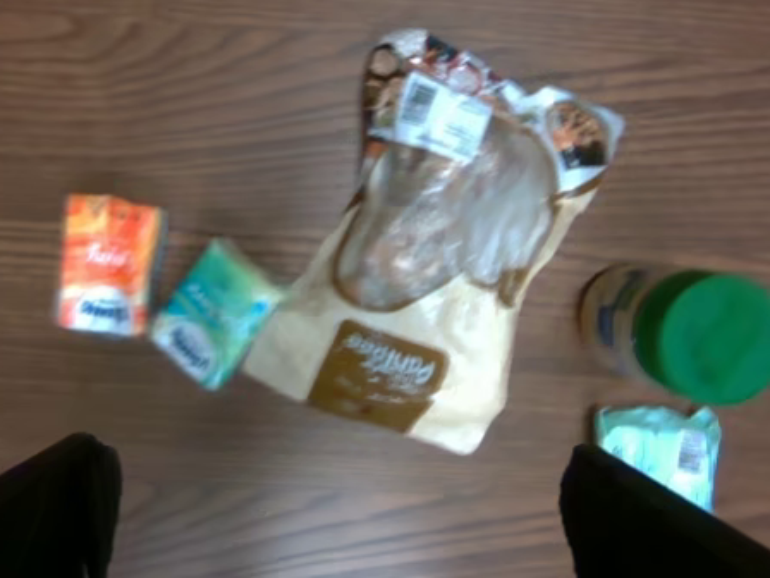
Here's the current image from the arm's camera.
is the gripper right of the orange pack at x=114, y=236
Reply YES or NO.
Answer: YES
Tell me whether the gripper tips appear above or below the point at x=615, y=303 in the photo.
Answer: below
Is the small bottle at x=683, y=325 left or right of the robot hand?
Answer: right
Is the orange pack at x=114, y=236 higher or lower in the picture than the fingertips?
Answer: higher
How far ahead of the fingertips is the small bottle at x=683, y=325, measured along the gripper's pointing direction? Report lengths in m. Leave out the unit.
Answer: 0.16
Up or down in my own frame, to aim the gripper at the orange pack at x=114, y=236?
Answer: down
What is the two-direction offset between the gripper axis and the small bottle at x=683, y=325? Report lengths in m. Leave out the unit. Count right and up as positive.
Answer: 0.17, -0.07
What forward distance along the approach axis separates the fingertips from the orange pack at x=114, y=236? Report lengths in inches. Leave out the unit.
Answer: 9
